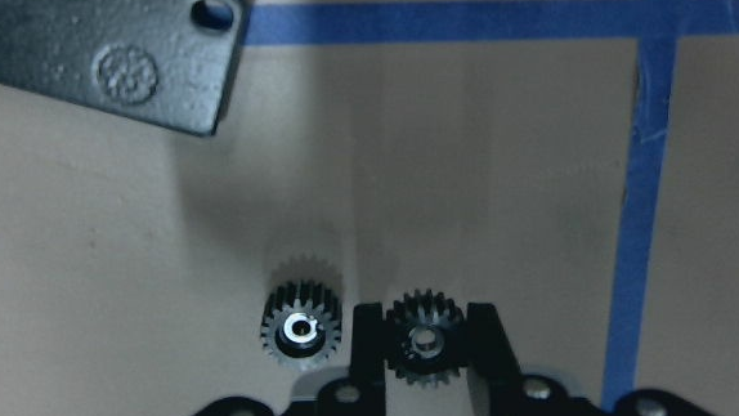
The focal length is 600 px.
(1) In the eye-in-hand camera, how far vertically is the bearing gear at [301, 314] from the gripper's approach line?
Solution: Up 0.8 cm
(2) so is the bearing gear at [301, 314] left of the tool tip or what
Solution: Yes
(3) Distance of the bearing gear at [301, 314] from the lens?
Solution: 15.9 cm
